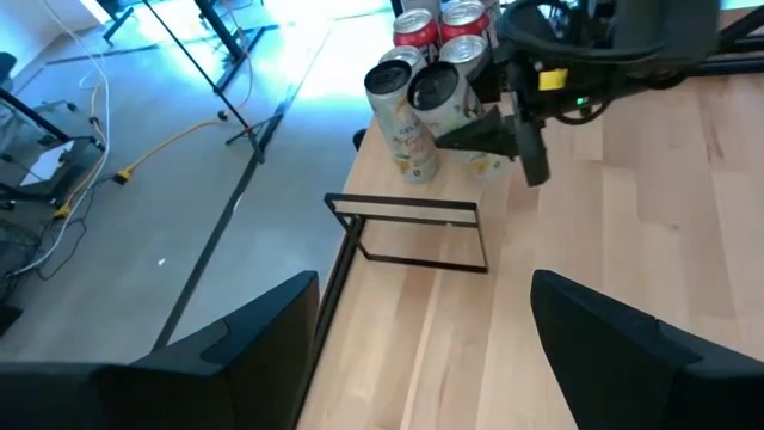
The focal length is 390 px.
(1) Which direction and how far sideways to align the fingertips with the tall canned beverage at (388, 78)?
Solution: 0.8 cm to the left.
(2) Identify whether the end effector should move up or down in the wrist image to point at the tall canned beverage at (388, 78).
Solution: Up.
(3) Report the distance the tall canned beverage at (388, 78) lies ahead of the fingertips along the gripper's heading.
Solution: 35.4 cm.
